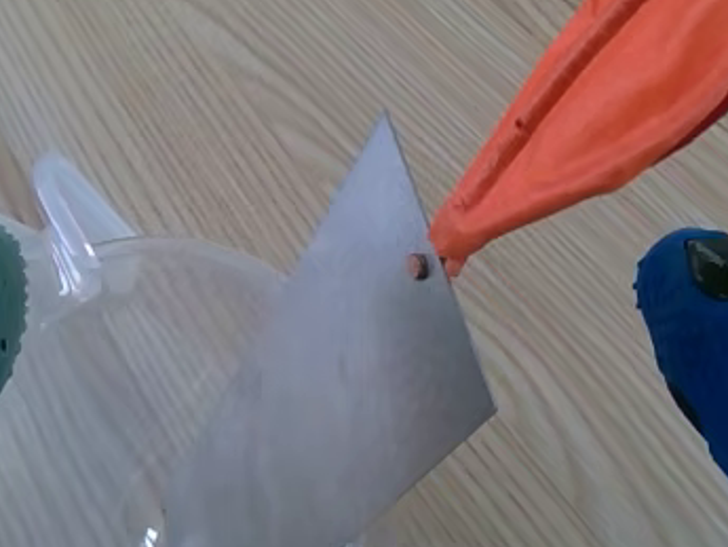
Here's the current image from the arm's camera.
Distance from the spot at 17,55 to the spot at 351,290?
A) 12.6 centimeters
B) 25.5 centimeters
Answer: B)
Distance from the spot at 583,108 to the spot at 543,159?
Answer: 0.7 centimeters
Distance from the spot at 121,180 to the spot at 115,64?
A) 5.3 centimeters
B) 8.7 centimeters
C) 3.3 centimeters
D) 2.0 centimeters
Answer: A)
